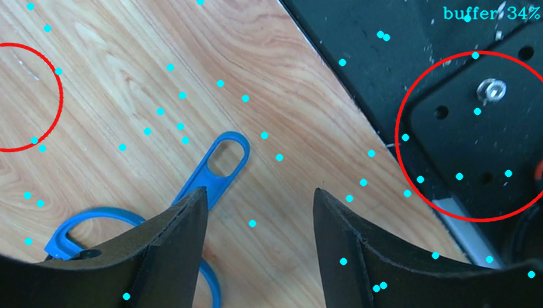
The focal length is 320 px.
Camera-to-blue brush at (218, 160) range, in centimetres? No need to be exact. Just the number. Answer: 17
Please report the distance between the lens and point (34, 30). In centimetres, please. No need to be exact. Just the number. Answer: 15
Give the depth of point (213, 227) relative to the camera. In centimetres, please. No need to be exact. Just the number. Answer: 18
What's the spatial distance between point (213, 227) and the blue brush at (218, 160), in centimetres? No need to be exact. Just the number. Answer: 4
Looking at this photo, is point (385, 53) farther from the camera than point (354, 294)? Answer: Yes
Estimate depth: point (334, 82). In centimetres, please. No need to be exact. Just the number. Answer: 15
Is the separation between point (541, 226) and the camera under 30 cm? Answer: Yes
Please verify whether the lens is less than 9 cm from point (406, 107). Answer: No
